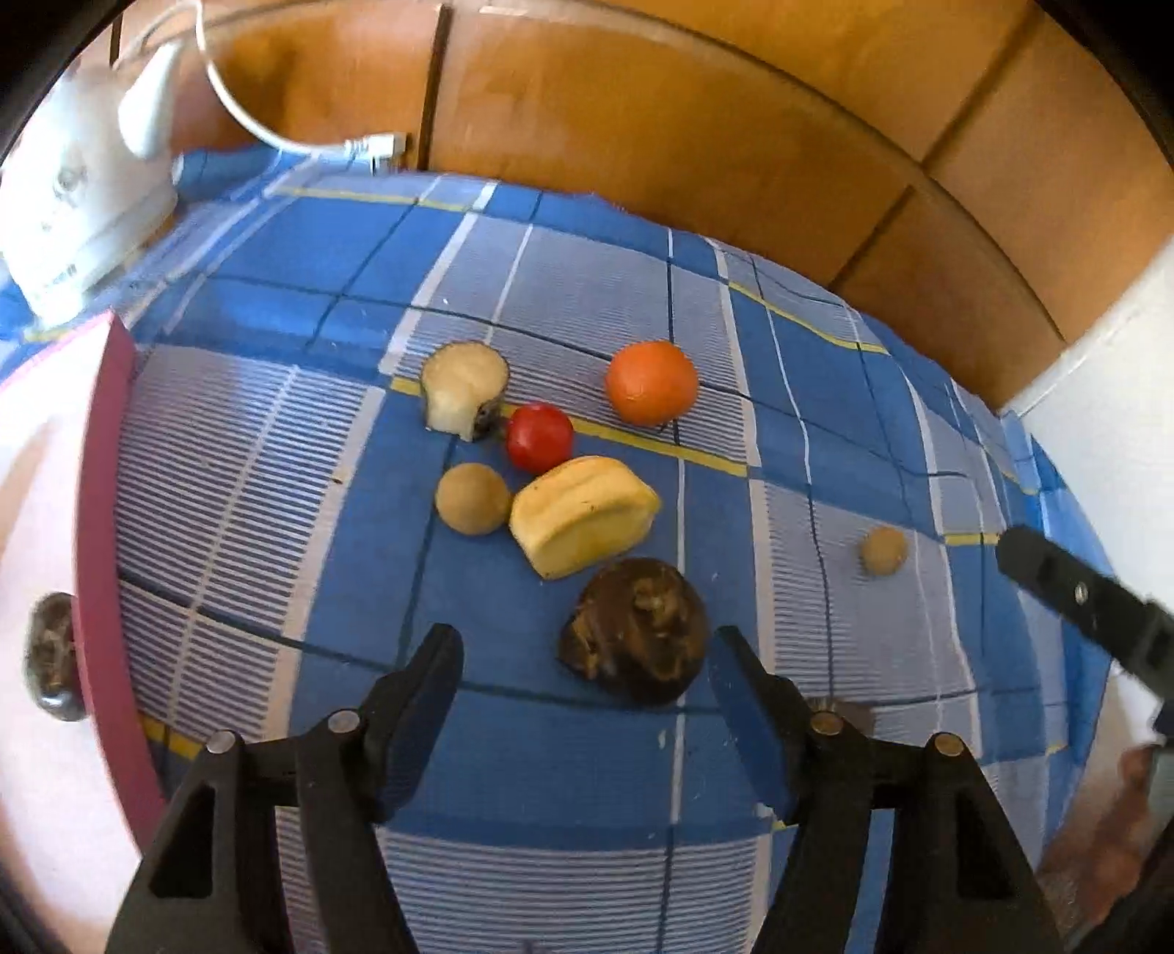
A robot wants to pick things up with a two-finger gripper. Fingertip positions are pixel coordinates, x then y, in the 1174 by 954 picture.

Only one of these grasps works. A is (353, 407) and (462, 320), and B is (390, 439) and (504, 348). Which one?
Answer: B

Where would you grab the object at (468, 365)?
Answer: [[407, 437], [511, 365]]

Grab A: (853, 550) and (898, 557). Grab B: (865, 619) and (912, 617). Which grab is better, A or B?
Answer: A

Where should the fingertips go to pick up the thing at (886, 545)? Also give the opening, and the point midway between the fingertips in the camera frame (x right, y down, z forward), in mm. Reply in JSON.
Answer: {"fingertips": [[860, 515], [892, 595]], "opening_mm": 46, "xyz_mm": [153, 23, 199]}

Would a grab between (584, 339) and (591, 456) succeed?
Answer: No

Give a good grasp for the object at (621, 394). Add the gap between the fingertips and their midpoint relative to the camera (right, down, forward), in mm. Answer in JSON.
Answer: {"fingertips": [[594, 355], [699, 438]], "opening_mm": 58, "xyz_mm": [27, -50, 189]}

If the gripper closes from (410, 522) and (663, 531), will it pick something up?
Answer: Yes

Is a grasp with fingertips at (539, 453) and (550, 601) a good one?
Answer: No

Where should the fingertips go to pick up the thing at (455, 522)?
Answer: [[410, 509], [663, 537]]

